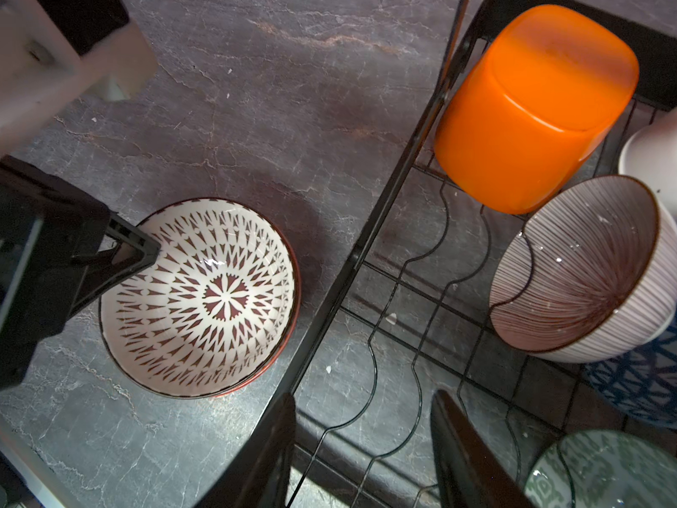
Q1. How far into the scene is the red-patterned bowl at [204, 299], counting from the camera?
A1. About 21.2 centimeters from the camera.

Q2. The striped bowl at [582, 268] sits on which side of the fingers, left or right?
A2. For the striped bowl at [582, 268], it's right.

Q3. my fingertips and the orange bowl at [534, 105]: how far apart?
A3. 17.7 centimeters in a straight line.

Q4. How distant is the green-patterned bowl at [609, 475] from the gripper fingertips?
A4. Close to 20.0 centimeters.

Q5. Give the horizontal offset in the image from the fingertips to the red-patterned bowl at [204, 299].
A5. 11.7 centimeters to the left.

